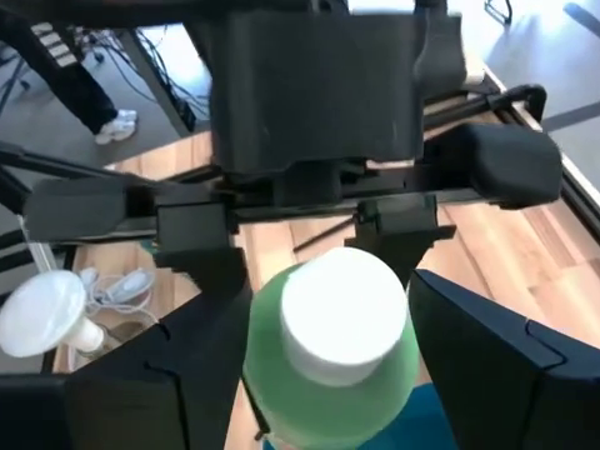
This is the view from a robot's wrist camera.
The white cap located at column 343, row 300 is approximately 1 inch in width.
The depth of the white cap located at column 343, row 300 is 3 inches.
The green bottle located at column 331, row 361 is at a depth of 3 inches.
